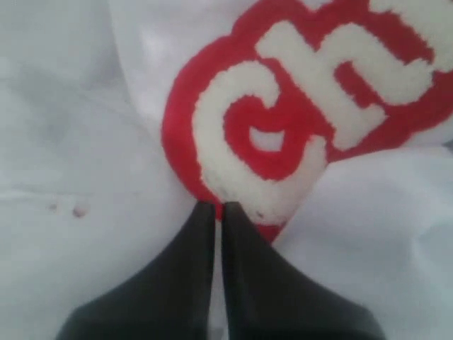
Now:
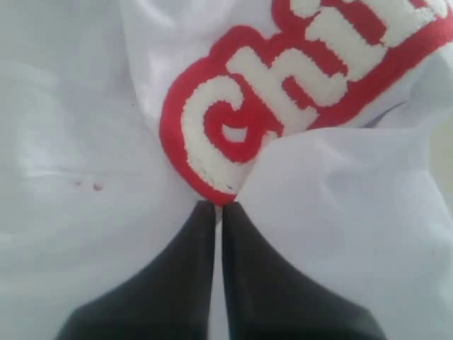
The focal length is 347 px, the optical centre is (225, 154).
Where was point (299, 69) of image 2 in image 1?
[359, 51]
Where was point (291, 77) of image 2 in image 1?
[348, 63]
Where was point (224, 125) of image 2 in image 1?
[252, 129]
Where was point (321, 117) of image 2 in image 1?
[391, 120]
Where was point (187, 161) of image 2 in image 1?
[201, 177]
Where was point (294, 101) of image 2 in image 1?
[352, 96]
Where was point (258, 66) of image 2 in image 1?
[301, 48]
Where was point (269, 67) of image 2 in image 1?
[316, 49]
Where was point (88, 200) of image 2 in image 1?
[66, 230]
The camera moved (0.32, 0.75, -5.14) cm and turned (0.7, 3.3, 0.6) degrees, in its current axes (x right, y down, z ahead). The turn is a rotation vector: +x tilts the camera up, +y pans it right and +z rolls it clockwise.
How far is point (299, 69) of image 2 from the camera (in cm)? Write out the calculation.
Match in image 1: (359, 51)
Lens distortion: small
Without the rotation = (359, 51) rotated by (-0.7, -3.3, -0.6) degrees = (335, 56)
Disparity in x = 335 − 299 = 36 px
Pixels from centre = 335 − 225 = 110 px
Depth = (focal length × move right − pixels from centre × move ahead) ÷ disparity = (347 × 0.32 − 110 × (-5.14)) ÷ 36 = (111.04 − (-565.4)) ÷ 36 = 676.44 ÷ 36 = 18.8 cm
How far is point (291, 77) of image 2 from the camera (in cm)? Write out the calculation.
Match in image 1: (348, 63)
Lens distortion: small
Without the rotation = (348, 63) rotated by (-0.7, -3.3, -0.6) degrees = (325, 68)
Disparity in x = 325 − 291 = 34 px
Pixels from centre = 325 − 225 = 100 px
Depth = (focal length × move right − pixels from centre × move ahead) ÷ disparity = (347 × 0.32 − 100 × (-5.14)) ÷ 34 = (111.04 − (-514)) ÷ 34 = 625.04 ÷ 34 = 18.4 cm
